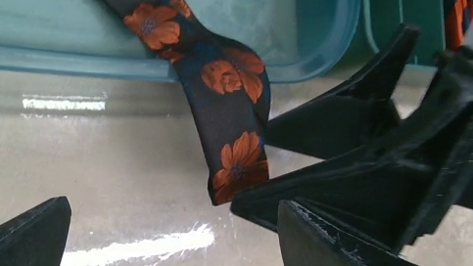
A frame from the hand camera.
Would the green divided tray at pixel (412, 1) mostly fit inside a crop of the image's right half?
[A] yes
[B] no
[A] yes

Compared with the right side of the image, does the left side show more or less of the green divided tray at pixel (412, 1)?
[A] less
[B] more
[A] less

